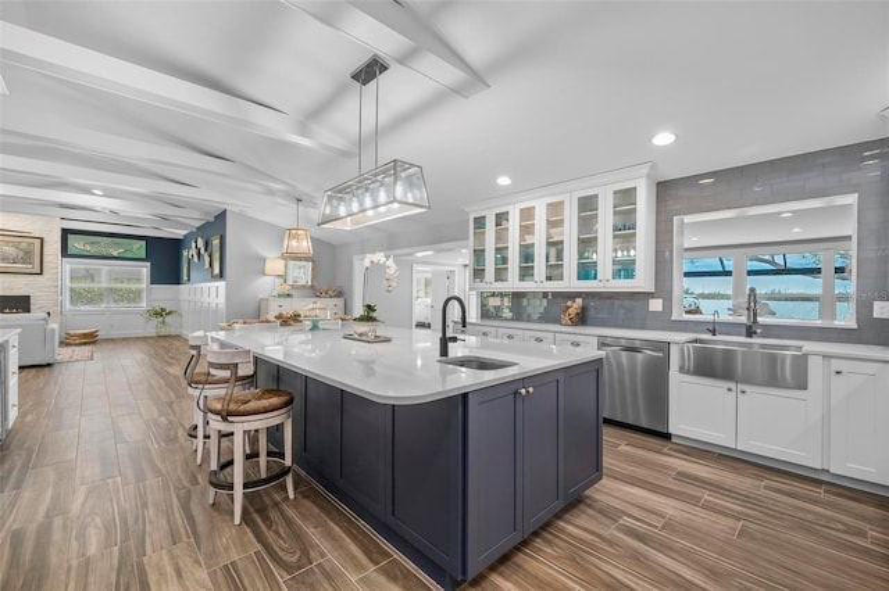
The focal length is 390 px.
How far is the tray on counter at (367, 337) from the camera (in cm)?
293.0
